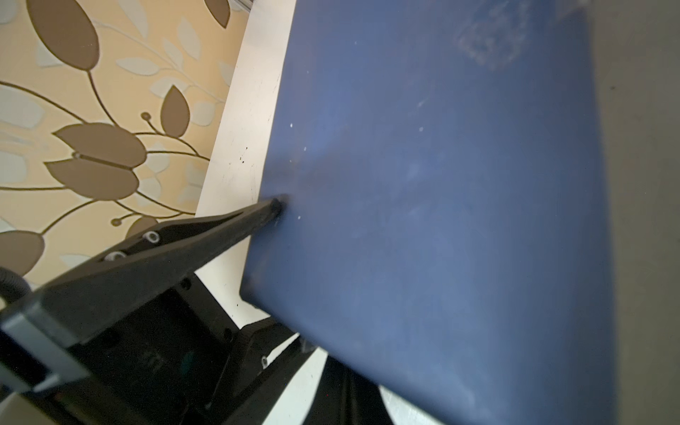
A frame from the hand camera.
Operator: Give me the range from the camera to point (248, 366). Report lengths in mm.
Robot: 126 millimetres.
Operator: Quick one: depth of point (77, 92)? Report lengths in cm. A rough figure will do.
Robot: 47 centimetres.
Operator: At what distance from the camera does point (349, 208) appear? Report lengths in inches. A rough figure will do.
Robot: 3 inches.
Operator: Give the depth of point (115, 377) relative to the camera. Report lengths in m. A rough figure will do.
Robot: 0.09 metres.
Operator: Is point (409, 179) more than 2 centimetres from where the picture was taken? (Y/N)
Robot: Y.
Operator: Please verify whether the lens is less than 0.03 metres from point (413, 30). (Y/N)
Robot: N.
